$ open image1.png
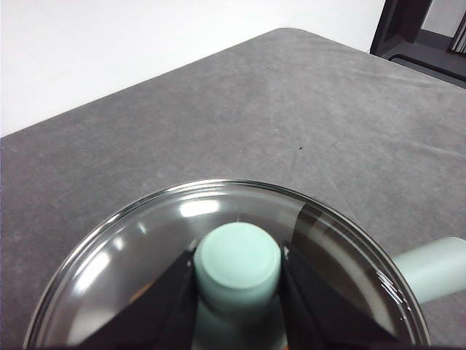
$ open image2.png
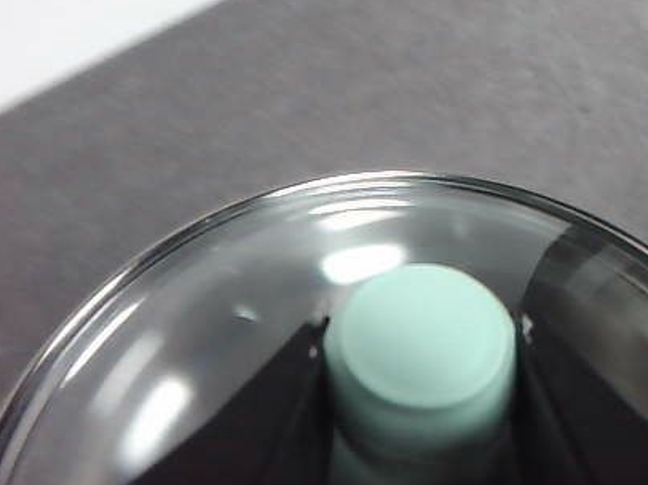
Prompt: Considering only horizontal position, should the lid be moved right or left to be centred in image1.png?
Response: right

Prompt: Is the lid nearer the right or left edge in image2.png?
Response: left

